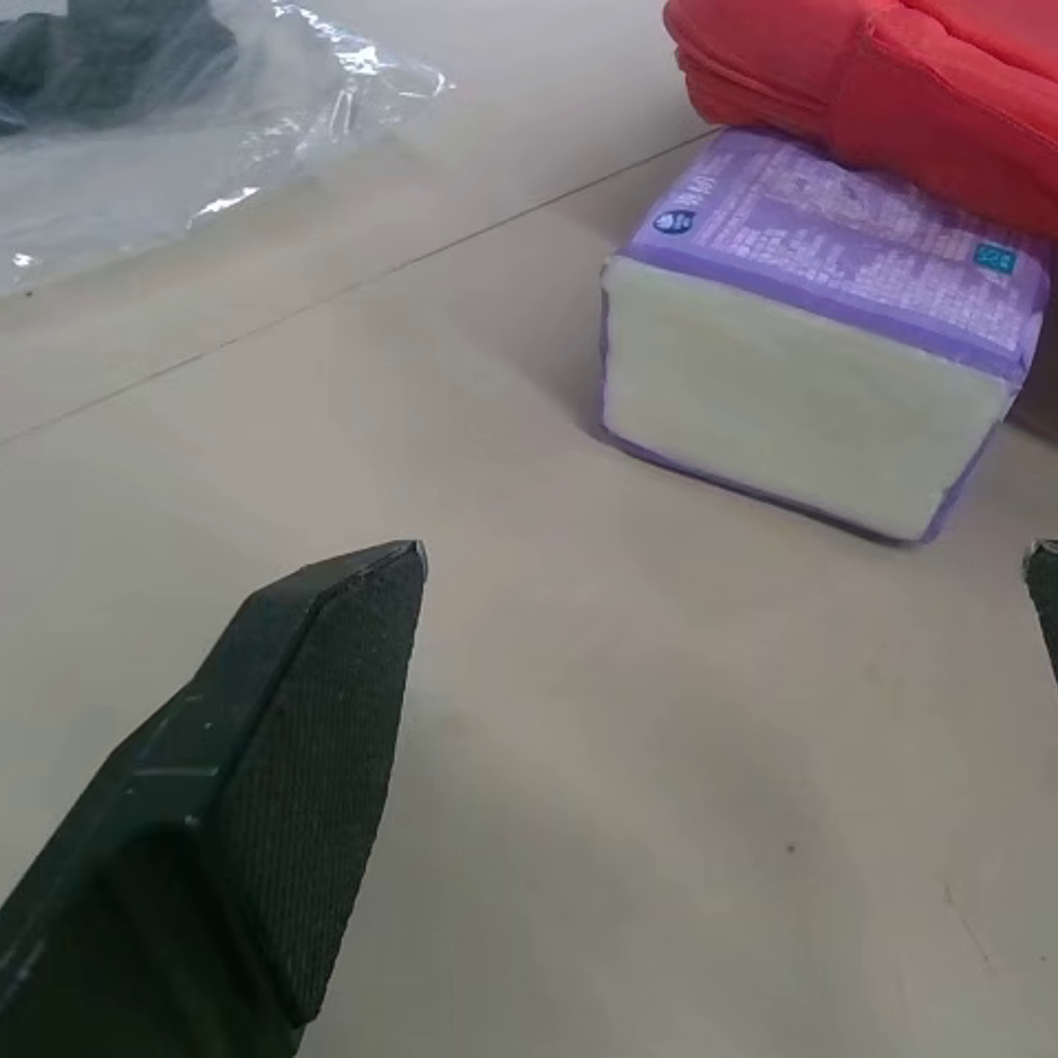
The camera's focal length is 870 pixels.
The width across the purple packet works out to 8.8 cm.
